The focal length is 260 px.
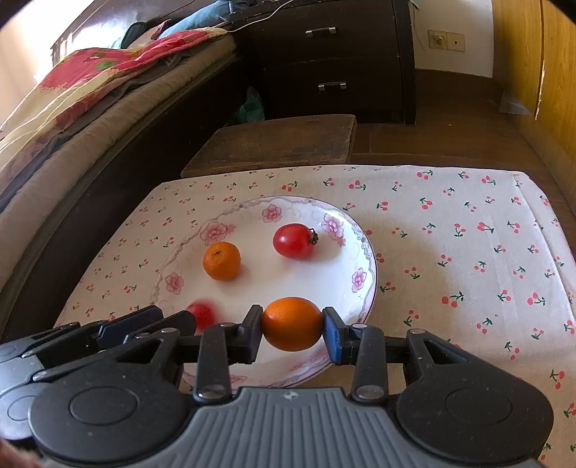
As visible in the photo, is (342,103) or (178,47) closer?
(178,47)

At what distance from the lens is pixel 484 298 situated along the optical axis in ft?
0.553

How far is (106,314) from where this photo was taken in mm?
246

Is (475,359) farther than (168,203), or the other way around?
(168,203)

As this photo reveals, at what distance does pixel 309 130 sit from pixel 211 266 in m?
0.285

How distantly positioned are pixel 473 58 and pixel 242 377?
55.31 inches

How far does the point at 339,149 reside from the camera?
0.344 meters

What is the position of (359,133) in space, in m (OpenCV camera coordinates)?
(0.235, -0.397, 0.829)

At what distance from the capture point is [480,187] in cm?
23.9

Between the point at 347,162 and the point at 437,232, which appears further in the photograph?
the point at 347,162

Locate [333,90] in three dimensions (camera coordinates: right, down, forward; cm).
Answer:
(14.3, -53.2, 77.2)

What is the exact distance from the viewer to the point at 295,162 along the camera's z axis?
1.137 ft

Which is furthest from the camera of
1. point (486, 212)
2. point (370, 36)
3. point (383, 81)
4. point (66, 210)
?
point (383, 81)

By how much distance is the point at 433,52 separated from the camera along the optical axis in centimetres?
81.3

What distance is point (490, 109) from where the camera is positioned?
812 mm

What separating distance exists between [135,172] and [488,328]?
553mm

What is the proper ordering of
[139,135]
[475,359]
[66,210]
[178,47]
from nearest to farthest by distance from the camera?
[475,359] < [66,210] < [139,135] < [178,47]

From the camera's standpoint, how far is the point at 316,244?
236 millimetres

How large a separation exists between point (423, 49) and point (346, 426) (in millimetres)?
1326

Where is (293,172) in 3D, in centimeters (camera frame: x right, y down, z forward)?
(0.4, -9.8, 33.2)

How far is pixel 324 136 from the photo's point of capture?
14.82 inches

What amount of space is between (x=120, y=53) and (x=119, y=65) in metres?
0.328

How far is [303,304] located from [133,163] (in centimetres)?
45.5
